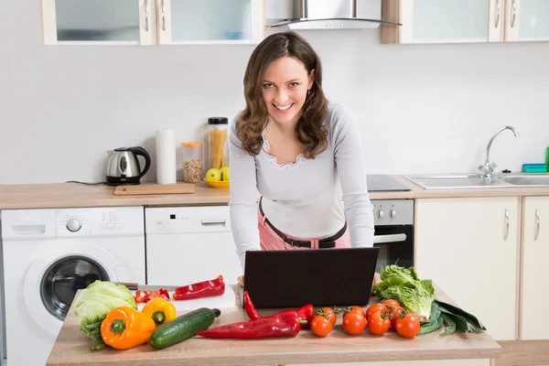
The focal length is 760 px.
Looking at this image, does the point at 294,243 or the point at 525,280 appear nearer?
the point at 294,243

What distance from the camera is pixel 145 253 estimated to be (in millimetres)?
3611

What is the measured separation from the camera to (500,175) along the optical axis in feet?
13.7

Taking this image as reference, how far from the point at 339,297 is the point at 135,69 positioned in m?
2.41

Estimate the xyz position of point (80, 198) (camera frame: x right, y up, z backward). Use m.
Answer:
(-0.92, -0.07, -3.60)

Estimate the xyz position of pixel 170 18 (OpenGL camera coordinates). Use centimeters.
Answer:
(-50, 80, -367)

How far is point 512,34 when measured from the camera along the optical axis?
12.5 ft

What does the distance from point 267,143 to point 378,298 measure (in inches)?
24.7

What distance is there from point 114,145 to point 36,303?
0.96m

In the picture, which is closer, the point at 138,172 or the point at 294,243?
the point at 294,243

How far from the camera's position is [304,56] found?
2.21 metres

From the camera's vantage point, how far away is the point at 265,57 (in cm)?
215

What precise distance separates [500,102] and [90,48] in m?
2.25

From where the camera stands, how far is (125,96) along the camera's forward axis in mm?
4043

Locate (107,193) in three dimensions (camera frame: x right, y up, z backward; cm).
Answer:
(-82, -5, -373)

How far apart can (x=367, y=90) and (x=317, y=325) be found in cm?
250

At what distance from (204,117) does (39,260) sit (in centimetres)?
116

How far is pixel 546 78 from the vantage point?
420 cm

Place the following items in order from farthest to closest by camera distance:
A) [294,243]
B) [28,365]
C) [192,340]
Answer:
[28,365] > [294,243] > [192,340]

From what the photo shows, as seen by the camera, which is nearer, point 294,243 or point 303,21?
point 294,243

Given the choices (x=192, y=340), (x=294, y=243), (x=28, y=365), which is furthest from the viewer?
(x=28, y=365)

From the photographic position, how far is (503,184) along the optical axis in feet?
12.8

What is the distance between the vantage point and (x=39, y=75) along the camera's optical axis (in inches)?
157
